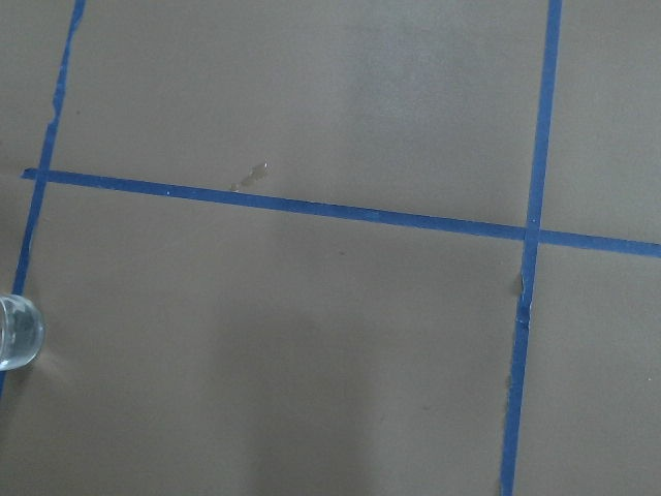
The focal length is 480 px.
* **the spot at pixel column 26, row 376 depth estimate:** 38.6 cm
* **the spot at pixel column 51, row 218 depth value:** 39.9 cm
* **point-to-point distance the spot at pixel column 192, row 47–the spot at pixel column 231, row 434:** 31.8 cm
* **the spot at pixel column 475, row 374 distance from lens:** 35.5 cm
* **depth of the spot at pixel column 231, row 434:** 36.6 cm
* **the spot at pixel column 436, row 224 camera distance:** 36.9 cm
* **camera range to the spot at pixel column 273, row 438:** 36.3 cm
